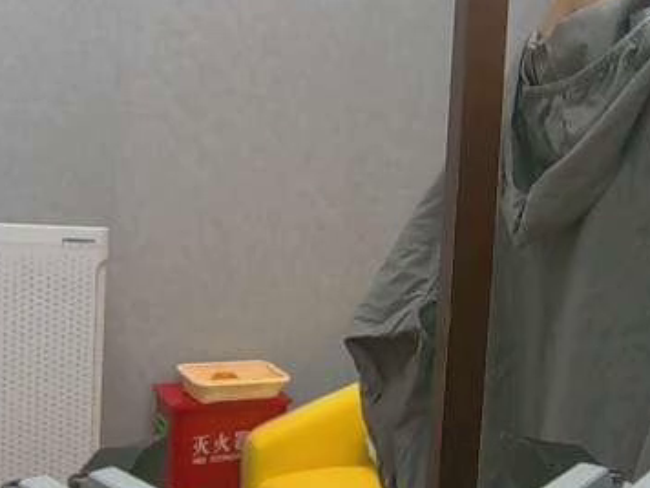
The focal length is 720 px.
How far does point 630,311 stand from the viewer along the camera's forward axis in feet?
1.637

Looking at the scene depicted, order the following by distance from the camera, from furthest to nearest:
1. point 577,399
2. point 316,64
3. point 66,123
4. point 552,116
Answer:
1. point 316,64
2. point 66,123
3. point 552,116
4. point 577,399

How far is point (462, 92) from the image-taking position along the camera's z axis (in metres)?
0.671

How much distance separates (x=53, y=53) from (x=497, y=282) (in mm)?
1554

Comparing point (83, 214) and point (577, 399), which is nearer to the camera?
point (577, 399)

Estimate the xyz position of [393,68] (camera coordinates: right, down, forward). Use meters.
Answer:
(0.217, -0.556, 2.343)

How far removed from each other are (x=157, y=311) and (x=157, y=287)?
2.69 inches

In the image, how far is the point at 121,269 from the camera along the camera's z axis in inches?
77.39

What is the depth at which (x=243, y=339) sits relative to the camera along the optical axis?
2.164 meters

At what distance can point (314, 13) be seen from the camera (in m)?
2.206

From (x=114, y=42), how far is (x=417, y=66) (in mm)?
969

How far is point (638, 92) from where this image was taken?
0.531 meters

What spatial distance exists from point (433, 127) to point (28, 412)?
1.531 meters

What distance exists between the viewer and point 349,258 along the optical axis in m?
2.317

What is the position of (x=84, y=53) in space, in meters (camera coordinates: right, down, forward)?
(-0.634, -0.500, 1.908)

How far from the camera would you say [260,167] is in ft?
7.076

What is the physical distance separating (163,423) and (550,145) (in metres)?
1.593

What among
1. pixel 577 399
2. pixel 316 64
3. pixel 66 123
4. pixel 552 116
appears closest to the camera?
pixel 577 399

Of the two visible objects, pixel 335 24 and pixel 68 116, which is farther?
pixel 335 24

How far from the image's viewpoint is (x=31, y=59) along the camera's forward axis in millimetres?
1847

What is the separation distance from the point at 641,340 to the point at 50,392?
1390 mm

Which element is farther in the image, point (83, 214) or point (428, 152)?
point (428, 152)

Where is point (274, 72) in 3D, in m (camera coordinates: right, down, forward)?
(-0.149, -0.505, 2.159)
